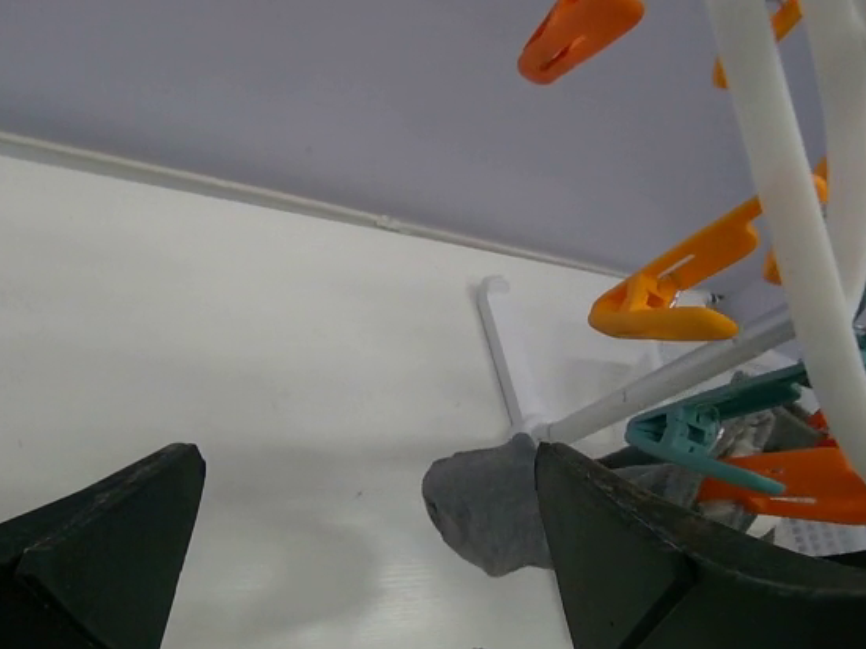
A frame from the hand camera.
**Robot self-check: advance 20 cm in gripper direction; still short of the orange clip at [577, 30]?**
No.

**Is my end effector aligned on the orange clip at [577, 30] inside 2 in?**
No.

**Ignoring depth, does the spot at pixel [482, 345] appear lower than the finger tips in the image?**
No.

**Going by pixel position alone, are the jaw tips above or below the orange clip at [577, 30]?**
Below.

